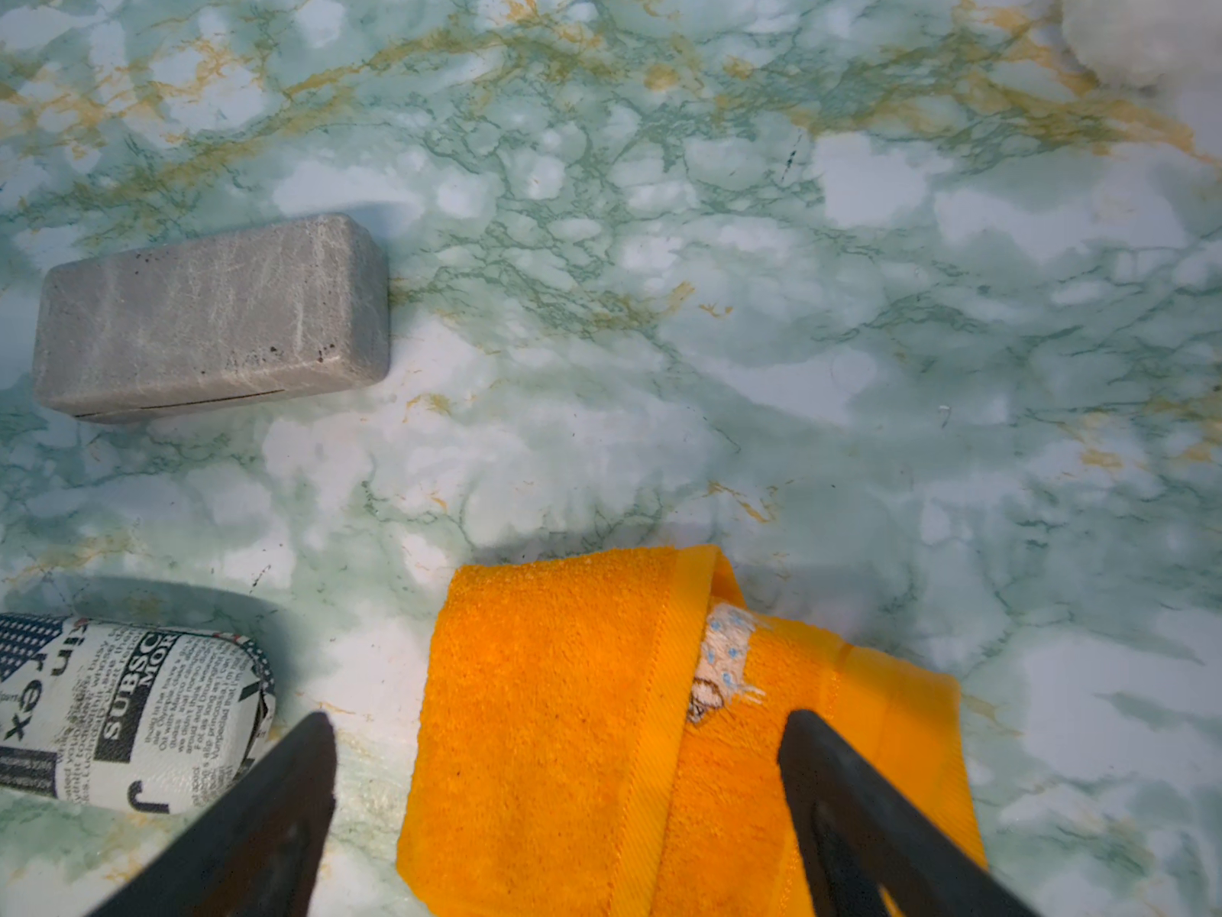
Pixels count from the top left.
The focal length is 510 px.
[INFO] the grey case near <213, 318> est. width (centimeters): 7
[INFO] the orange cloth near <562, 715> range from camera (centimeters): 17
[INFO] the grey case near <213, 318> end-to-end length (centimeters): 17
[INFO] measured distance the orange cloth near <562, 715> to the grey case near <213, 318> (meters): 0.21
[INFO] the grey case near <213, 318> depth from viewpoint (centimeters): 23
